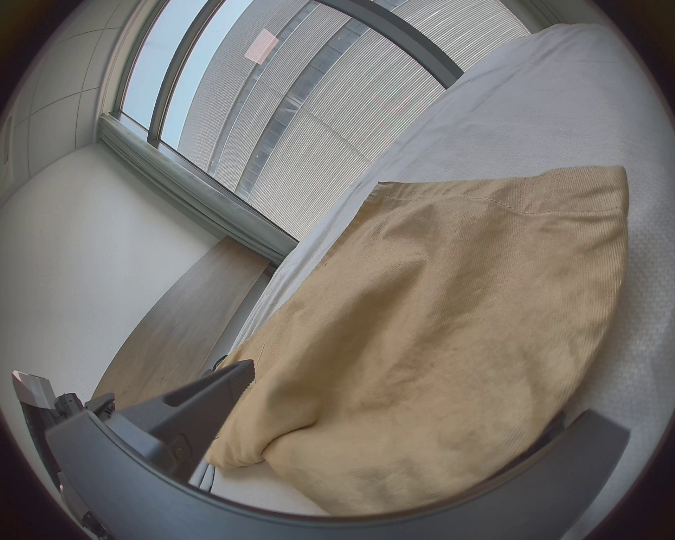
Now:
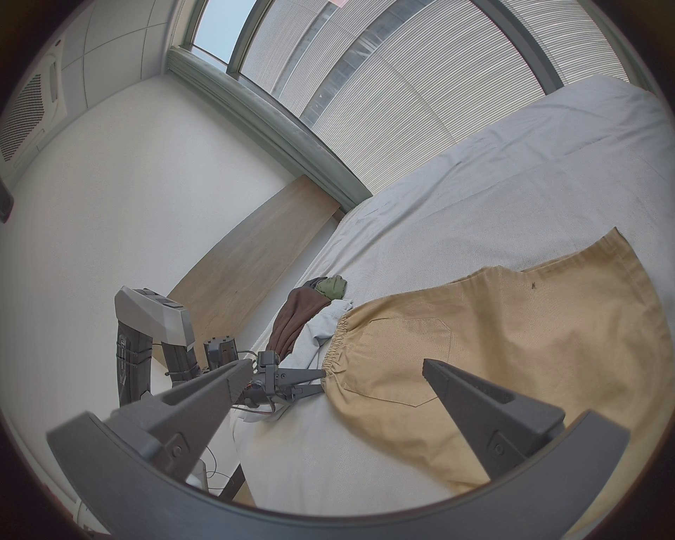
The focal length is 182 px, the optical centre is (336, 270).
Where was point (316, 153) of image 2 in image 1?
[233, 212]
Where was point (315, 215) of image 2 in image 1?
[242, 277]
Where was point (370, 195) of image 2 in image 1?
[297, 245]
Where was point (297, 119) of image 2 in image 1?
[214, 180]
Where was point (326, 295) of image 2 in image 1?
hidden
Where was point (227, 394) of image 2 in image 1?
on the gripper
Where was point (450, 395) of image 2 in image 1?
on the gripper
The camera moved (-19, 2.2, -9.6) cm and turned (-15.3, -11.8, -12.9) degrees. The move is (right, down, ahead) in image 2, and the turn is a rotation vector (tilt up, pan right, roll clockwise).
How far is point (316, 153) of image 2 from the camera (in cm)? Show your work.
Same point in image 1: (233, 212)
Lens distortion: too large to triangulate
Depth by eye ≈ 112.6 cm
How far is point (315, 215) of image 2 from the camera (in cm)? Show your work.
Same point in image 1: (242, 277)
Lens distortion: too large to triangulate
Depth by eye ≈ 127.0 cm
